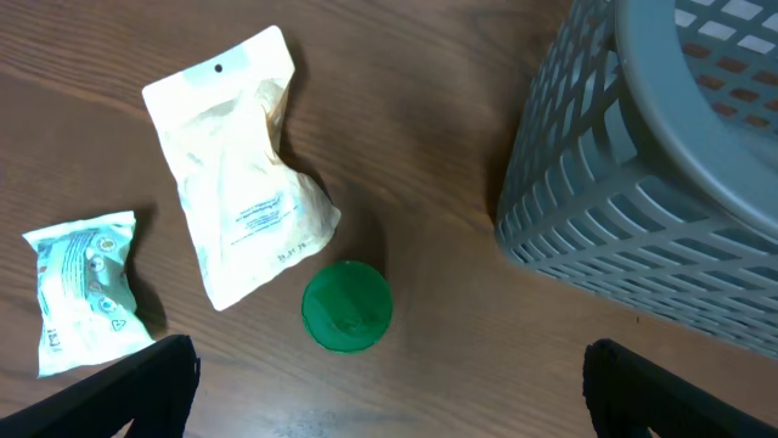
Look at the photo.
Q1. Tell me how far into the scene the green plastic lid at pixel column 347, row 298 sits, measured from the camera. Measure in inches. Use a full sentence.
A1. In camera coordinates, the green plastic lid at pixel column 347, row 298 has a depth of 11.1 in.

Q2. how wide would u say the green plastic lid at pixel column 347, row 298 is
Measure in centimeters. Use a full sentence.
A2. A gripper closing on the green plastic lid at pixel column 347, row 298 needs an opening of about 6.3 cm.

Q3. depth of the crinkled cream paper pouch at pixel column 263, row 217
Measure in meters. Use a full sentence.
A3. In this image, the depth of the crinkled cream paper pouch at pixel column 263, row 217 is roughly 0.335 m.

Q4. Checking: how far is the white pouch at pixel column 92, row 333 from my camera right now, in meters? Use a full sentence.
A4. The white pouch at pixel column 92, row 333 appears at a camera distance of 0.295 m.

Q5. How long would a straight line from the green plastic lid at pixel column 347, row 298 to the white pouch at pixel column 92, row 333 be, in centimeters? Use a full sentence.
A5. The straight-line distance between the green plastic lid at pixel column 347, row 298 and the white pouch at pixel column 92, row 333 is 19.7 cm.

